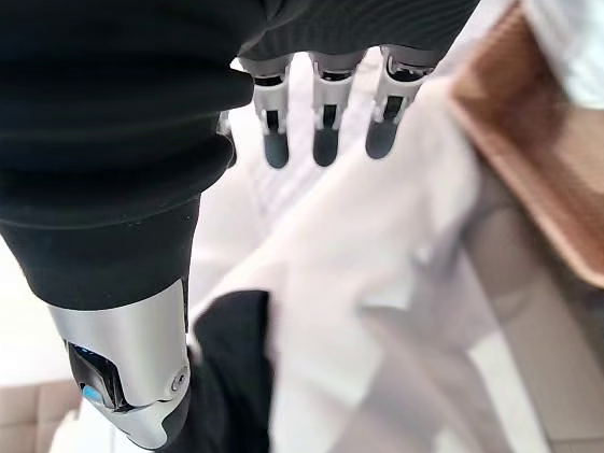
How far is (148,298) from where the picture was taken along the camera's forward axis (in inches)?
2.34

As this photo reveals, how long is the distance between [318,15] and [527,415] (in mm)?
375

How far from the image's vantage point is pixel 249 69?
0.122 meters

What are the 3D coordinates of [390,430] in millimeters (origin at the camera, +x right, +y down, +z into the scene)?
(78, 181, 294)

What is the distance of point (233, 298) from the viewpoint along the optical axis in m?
0.368

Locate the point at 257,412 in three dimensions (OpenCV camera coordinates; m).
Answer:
(-0.042, 0.182, 0.318)

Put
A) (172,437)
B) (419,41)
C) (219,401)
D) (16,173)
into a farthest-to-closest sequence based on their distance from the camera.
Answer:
(219,401) > (419,41) > (172,437) > (16,173)

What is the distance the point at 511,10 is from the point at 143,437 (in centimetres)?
47.7

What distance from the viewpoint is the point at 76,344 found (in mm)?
60

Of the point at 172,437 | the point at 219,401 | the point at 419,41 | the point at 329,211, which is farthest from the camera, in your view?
the point at 329,211

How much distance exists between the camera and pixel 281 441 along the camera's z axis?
31.0cm

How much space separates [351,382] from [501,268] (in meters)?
0.197

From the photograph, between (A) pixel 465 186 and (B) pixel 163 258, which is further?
(A) pixel 465 186

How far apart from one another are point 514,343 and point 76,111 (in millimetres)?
395

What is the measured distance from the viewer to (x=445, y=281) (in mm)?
378

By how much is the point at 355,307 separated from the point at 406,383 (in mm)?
81

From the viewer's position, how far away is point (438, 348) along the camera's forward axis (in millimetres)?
342

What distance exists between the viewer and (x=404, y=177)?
40.7cm

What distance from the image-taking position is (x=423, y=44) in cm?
11.1

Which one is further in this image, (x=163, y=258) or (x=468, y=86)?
(x=468, y=86)

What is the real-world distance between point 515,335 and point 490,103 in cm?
28.0

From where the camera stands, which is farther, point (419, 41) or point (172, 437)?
point (419, 41)

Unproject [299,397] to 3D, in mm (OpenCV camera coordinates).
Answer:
(-1, 164, 315)
